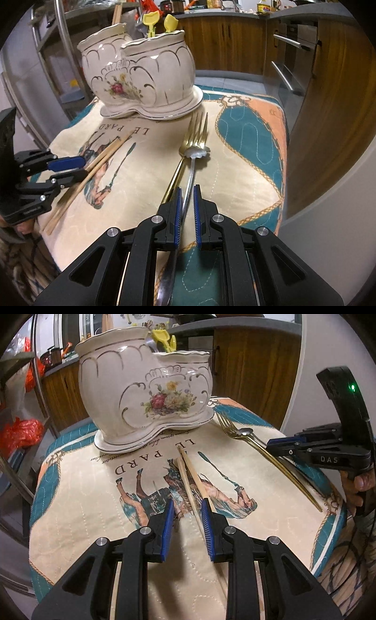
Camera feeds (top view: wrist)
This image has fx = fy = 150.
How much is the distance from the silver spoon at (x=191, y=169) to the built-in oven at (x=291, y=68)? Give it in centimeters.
The distance of the silver spoon at (x=191, y=169) from the built-in oven at (x=291, y=68) is about 76.5 cm.

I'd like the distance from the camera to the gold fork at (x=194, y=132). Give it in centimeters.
From the viewpoint of this photo, the gold fork at (x=194, y=132) is 17.8 cm away.

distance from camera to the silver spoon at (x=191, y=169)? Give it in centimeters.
Looking through the camera, the silver spoon at (x=191, y=169) is about 14.2 cm away.

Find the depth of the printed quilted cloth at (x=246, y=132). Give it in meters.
The z-distance from the camera to the printed quilted cloth at (x=246, y=132) is 0.167 m.

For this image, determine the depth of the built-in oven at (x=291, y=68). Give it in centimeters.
Along the camera's viewing axis, the built-in oven at (x=291, y=68) is 48.8 cm out.

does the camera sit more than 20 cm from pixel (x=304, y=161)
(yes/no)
Yes.

